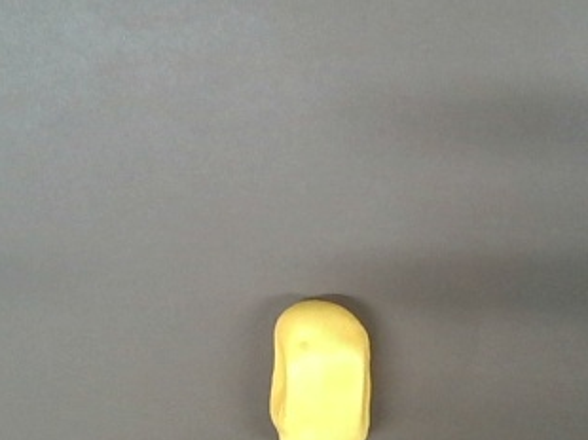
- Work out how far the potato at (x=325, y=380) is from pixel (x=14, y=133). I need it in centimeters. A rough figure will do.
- 22 cm
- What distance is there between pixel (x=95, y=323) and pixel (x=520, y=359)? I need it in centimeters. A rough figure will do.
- 25 cm
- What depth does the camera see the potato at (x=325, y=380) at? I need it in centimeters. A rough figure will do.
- 38 cm
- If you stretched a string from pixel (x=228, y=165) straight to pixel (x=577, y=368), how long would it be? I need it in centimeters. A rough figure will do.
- 23 cm
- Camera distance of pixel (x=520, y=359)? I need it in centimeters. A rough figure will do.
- 42 cm
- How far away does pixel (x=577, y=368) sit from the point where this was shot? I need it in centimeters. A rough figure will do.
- 41 cm
